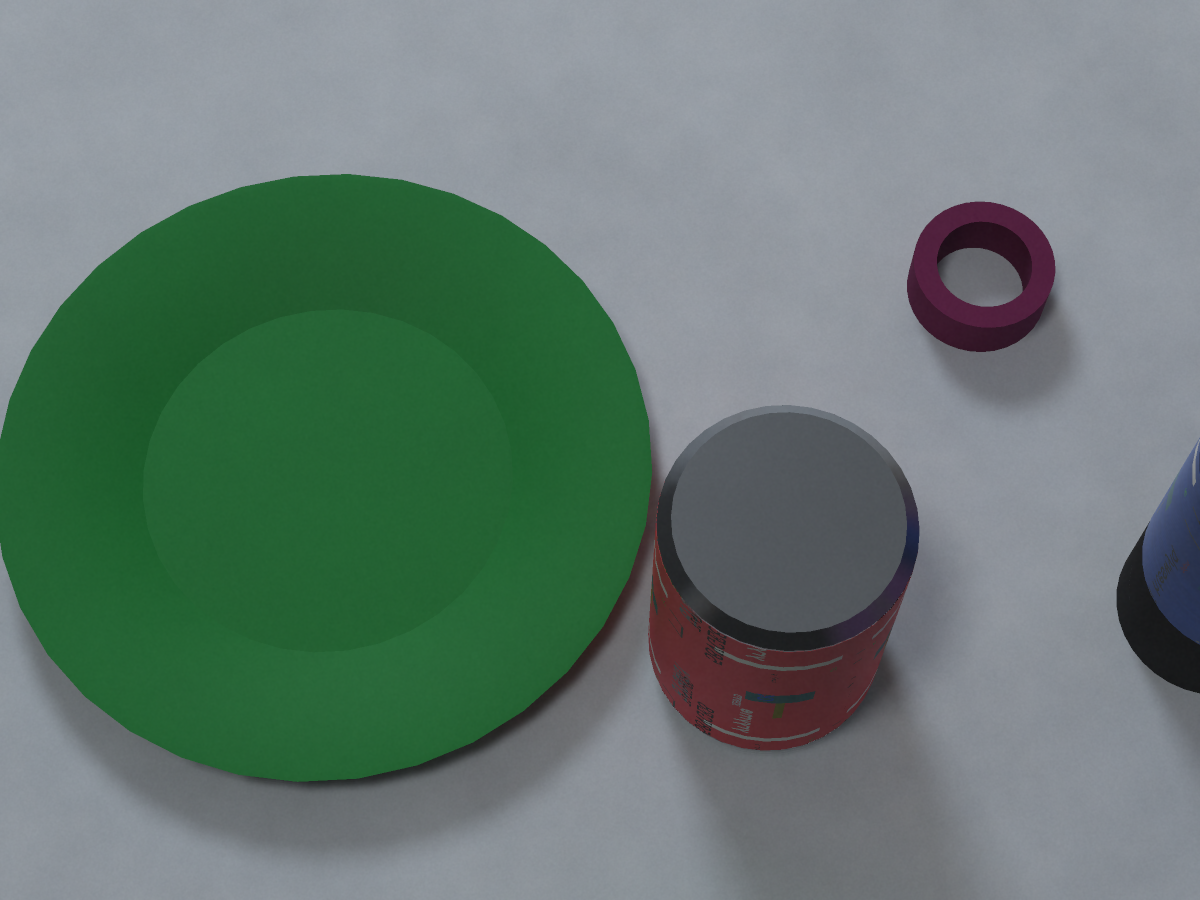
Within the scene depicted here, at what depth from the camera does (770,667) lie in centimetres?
67.0

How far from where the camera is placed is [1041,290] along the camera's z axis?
795 mm

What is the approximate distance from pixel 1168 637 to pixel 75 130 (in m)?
0.412

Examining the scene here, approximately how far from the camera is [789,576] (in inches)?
25.96

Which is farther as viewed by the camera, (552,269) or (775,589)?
(552,269)

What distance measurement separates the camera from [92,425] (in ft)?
2.574

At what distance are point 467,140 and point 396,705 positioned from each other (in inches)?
8.30

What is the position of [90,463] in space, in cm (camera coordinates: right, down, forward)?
(-16.7, 0.4, 78.0)

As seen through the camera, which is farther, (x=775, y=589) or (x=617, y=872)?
(x=617, y=872)

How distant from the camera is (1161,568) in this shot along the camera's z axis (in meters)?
0.716

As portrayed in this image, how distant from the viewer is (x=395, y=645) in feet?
2.498

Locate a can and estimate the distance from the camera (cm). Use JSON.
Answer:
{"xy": [778, 574], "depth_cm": 66.0}

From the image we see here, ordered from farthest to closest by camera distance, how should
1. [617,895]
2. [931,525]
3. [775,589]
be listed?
[931,525] → [617,895] → [775,589]

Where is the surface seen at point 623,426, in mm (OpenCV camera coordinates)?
(8, -8, 780)

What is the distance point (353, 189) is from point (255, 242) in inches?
1.49

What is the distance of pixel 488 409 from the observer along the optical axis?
79.4 cm

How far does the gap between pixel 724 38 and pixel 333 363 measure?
187mm

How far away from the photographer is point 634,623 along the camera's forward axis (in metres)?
0.770
